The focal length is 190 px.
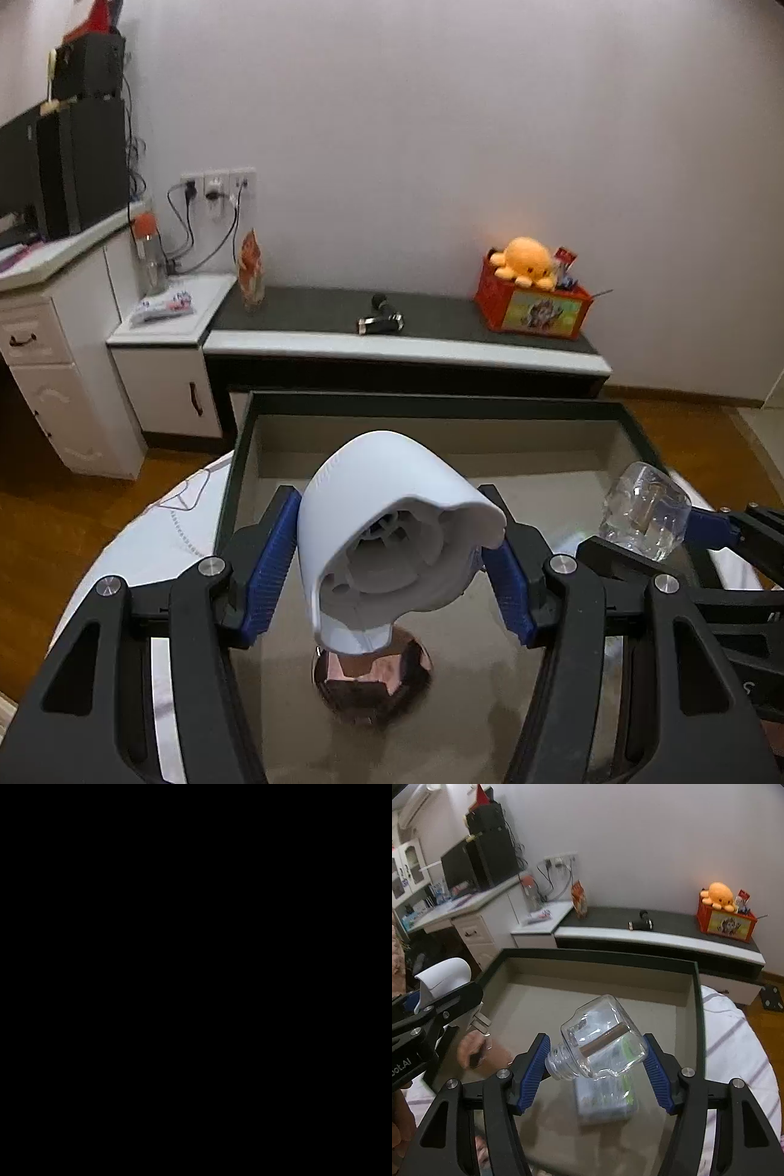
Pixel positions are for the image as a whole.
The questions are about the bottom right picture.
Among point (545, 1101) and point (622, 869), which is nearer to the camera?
point (545, 1101)

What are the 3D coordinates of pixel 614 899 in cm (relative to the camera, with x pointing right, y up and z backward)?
(16.7, 52.1, -110.7)

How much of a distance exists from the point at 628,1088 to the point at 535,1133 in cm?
10.8

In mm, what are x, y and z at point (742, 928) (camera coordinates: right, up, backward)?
(823, 296, -716)

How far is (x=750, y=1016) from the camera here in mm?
836

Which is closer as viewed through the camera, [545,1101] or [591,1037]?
[591,1037]

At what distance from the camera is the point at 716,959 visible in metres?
0.758

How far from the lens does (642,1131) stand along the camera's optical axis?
125 mm

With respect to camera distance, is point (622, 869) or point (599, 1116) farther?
point (622, 869)

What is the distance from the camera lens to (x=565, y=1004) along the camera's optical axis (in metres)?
0.246

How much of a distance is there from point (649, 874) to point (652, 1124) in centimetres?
113.5

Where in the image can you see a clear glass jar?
(604, 1043)

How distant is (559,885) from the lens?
113.4 centimetres

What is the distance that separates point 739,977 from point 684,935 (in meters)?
0.391

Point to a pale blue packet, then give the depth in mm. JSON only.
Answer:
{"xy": [606, 1100], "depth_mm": 128}

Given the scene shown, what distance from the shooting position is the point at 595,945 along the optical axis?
0.961m

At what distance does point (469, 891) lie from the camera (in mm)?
1078

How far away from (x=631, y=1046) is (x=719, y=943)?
3.160 feet

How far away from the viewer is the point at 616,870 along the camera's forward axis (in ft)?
3.181
